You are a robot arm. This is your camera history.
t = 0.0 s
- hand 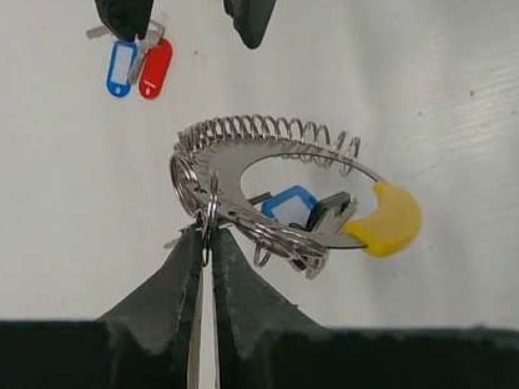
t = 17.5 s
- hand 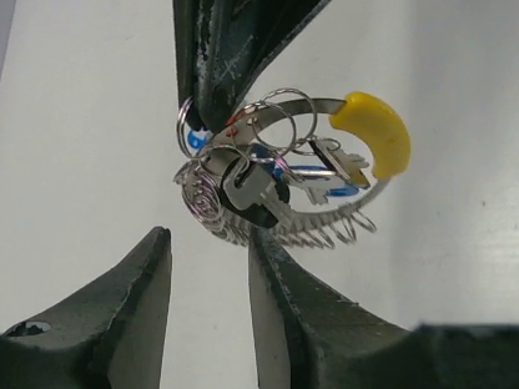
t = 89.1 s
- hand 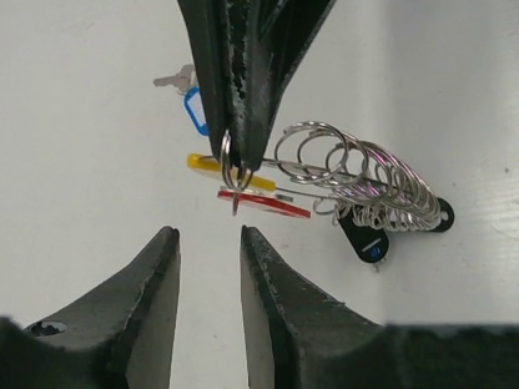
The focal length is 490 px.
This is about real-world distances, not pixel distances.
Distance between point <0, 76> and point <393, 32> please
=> 49.4 cm
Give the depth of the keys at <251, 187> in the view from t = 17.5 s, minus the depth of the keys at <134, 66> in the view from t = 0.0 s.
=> -20.1 cm
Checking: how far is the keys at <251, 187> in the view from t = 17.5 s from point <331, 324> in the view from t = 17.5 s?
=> 10.5 cm
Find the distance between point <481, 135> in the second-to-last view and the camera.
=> 35.3 cm
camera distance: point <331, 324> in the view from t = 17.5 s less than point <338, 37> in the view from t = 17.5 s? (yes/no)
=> yes
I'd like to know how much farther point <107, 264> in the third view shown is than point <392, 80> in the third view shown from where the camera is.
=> 11.4 cm
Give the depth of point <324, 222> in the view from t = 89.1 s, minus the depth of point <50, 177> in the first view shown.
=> -9.1 cm
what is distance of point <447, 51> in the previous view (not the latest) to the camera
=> 37.8 cm
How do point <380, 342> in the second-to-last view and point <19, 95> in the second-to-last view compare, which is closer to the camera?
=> point <380, 342> in the second-to-last view
